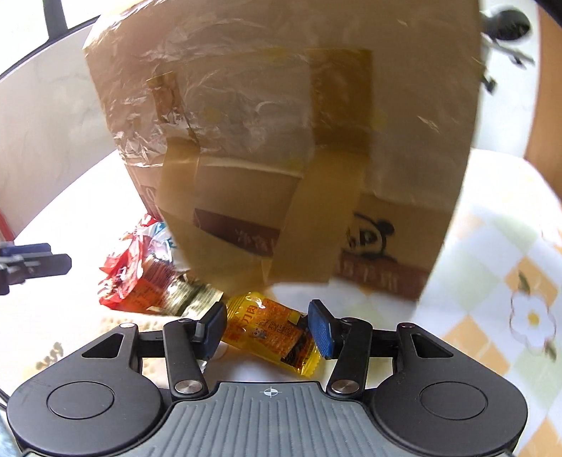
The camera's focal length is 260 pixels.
i need the depth for the point at <438, 320>
Answer in a sentence. From the viewpoint of this photo, the point at <438, 320> is 15.2 cm away.
Give the depth of the point at <376, 193> relative to the camera. Answer in a sentence. The estimated depth of the point at <376, 193> from the camera is 12.7 cm.
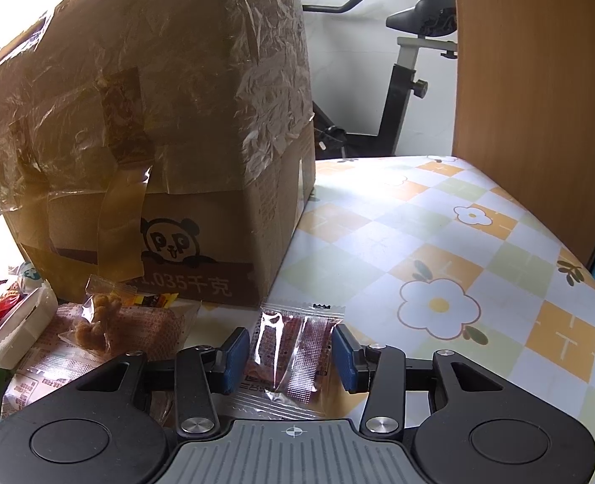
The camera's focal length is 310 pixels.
i need the depth for the point at <269, 59>
Answer in a sentence. From the viewpoint of this photo, the point at <269, 59> is 16.1 cm away.
Give the depth of the point at <189, 256> relative to the camera. Answer in a sentence. The estimated depth of the point at <189, 256> from the camera is 18.0 cm.
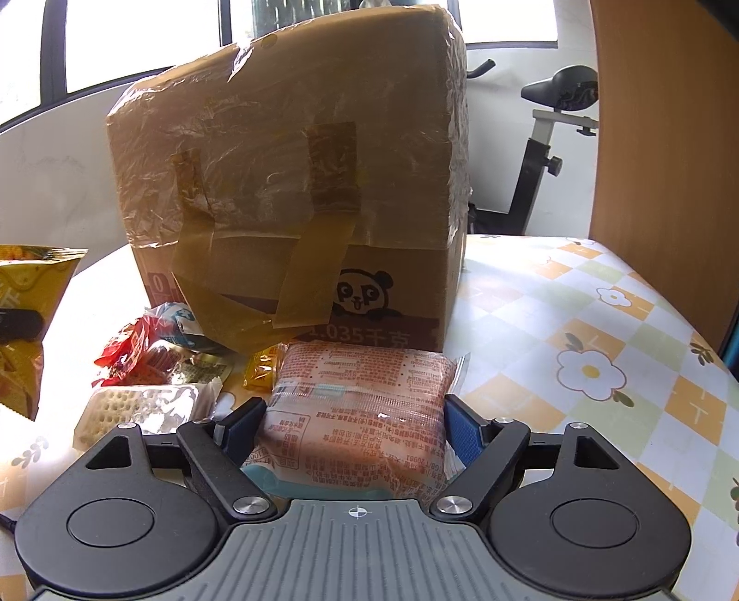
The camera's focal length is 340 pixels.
i need the depth for the point at <439, 384>
Answer in a sentence. From the viewpoint of this photo, the point at <439, 384> is 13.3 cm away.
Give the depth of the point at <583, 226> relative to the camera. Answer in a sentence. The estimated depth of the point at <583, 226> from the camera is 93.6 cm.
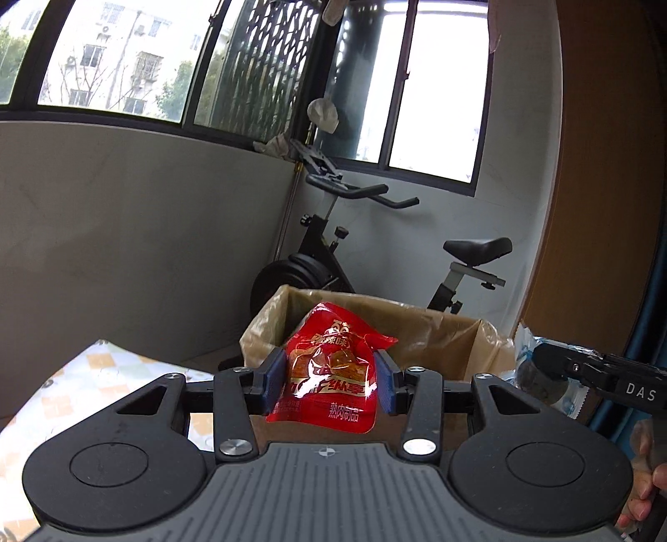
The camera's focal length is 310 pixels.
i need the depth for the point at <593, 310>
Answer in a sentence. From the viewpoint of this photo, the point at <593, 310> is 52.6 cm away.
Give the depth of the point at <313, 96> relative to the camera. Answer in a sentence. The estimated depth of the point at <313, 96> from the camera is 161.0 cm.
